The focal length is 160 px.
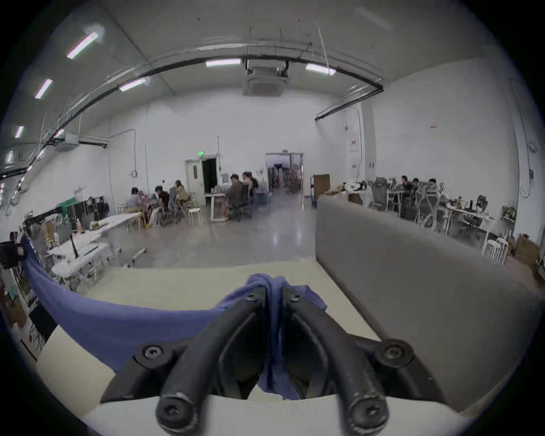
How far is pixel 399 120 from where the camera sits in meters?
4.26

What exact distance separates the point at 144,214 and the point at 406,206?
25.814ft

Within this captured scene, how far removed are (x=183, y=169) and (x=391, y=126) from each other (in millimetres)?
9021

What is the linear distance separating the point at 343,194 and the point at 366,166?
3324 millimetres

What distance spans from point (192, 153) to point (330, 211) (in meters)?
6.73

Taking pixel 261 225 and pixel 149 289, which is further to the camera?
pixel 261 225

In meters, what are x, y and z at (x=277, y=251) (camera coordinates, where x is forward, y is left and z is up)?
(2.591, -0.087, -0.538)

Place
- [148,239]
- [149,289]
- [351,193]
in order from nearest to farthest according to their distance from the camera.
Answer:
[149,289] → [148,239] → [351,193]

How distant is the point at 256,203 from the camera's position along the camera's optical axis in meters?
5.94

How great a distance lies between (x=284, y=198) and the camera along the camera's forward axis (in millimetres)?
7272

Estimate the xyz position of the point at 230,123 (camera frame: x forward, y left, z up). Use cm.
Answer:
(590.0, 176.6, 395.7)

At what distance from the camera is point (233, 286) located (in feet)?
3.24

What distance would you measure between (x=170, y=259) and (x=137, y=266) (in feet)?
1.96

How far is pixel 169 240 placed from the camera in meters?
2.98

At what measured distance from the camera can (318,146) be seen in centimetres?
684.6

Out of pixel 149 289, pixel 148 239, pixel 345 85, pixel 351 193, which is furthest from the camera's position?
pixel 345 85

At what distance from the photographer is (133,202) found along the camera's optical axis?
3.50 meters

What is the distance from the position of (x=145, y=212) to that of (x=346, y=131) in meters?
9.19

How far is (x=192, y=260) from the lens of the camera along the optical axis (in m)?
2.25

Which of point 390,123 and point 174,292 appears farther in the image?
point 390,123

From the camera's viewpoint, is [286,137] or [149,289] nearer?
[149,289]

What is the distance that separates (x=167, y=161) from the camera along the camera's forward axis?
572.8cm

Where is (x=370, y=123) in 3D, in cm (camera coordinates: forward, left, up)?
(569.4, -453.7, 436.5)
